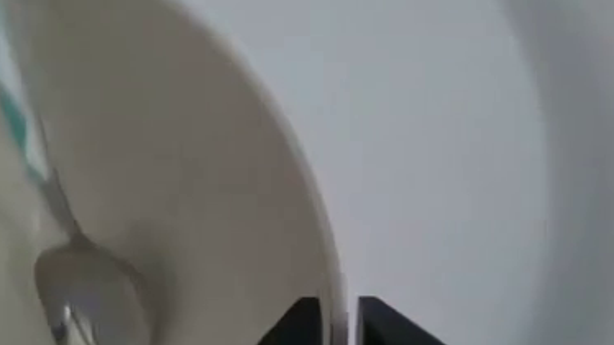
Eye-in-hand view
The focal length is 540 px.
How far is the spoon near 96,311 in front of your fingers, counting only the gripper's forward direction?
6.0 centimeters
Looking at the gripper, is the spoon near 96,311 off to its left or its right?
left
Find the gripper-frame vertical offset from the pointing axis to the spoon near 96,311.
down by 3.2 centimeters
